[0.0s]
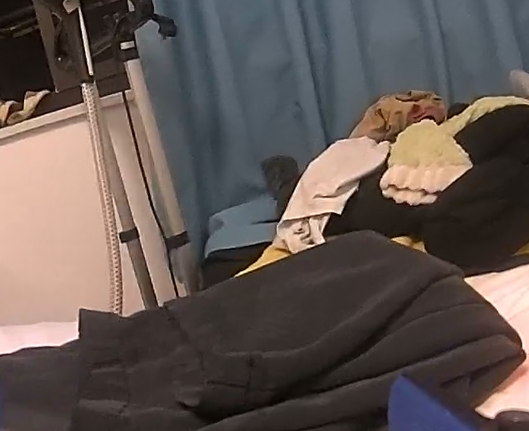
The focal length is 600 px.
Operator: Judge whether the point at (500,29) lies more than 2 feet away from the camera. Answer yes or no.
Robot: Yes
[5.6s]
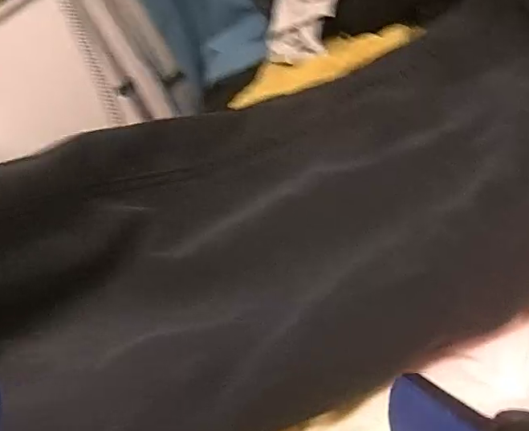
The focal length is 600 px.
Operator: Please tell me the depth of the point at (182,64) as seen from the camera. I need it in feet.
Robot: 4.1 feet
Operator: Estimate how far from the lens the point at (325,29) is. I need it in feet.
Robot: 3.4 feet
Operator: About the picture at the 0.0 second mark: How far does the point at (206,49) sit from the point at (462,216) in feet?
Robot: 2.6 feet
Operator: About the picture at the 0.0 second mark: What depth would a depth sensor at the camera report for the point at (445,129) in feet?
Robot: 3.6 feet
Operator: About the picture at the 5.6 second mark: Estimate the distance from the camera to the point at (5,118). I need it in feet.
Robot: 5.6 feet
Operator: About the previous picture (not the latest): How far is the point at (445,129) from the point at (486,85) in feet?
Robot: 1.3 feet
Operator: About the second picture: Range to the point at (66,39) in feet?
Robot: 5.1 feet
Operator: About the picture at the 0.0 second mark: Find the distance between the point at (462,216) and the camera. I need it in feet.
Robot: 3.1 feet
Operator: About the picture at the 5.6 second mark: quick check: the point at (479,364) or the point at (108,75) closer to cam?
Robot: The point at (479,364)
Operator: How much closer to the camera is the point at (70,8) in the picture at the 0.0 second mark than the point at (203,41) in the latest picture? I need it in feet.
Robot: 0.9 feet
